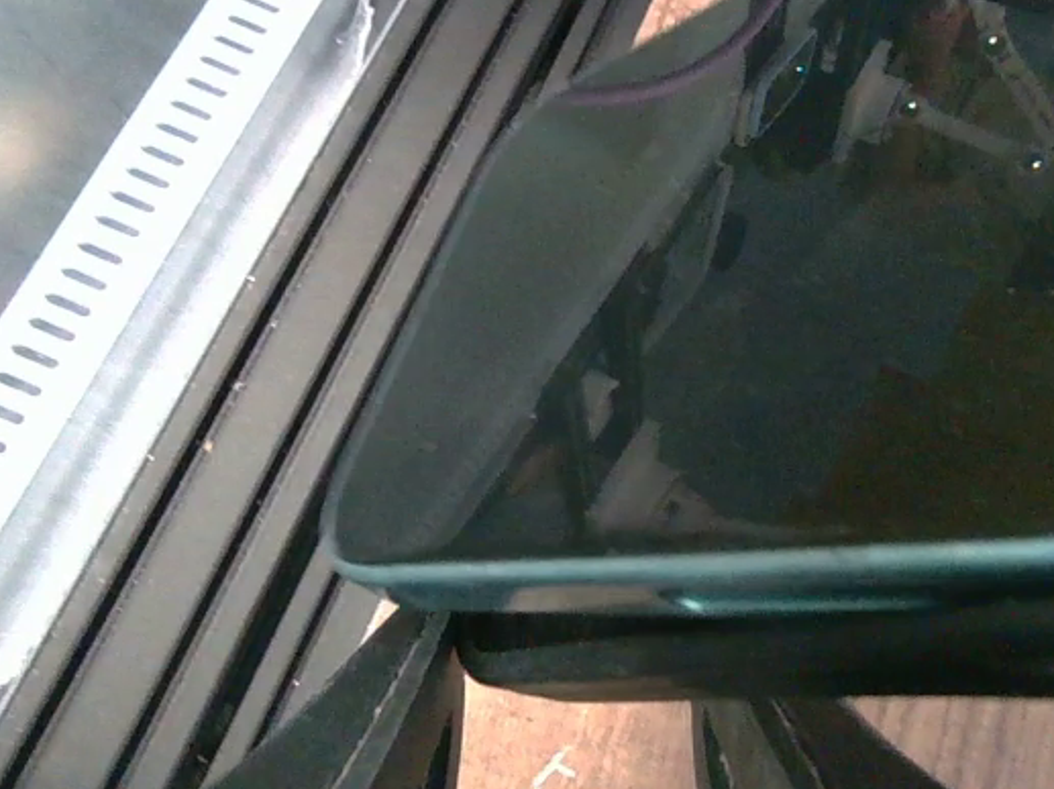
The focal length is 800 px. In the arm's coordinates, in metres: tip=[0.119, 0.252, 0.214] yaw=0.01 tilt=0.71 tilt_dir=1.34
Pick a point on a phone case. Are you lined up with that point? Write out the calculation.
Phone case: pixel (836, 653)
Going straight down, the gripper lands at: (580, 637)
Gap right in the picture ≈ 0.010 m
Gap up in the picture ≈ 0.003 m
Picture right, in the arm's axes = (cos(yaw), sin(yaw)) = (cos(0.01), sin(0.01)) = (1.000, 0.010)
Picture up, in the arm's axes = (-sin(yaw), cos(yaw)) = (-0.010, 1.000)
Move = gap right · picture right + gap up · picture up = 0.010 · (1.000, 0.010) + 0.003 · (-0.010, 1.000) = (0.010, 0.003) m
Target = tip + move = (0.119, 0.252) + (0.010, 0.003) = (0.129, 0.255) m
Length of the move = √(0.010² + 0.003²) = 0.010 m
Lined up (within 0.02 m)? 0.010 < 0.02, so yes
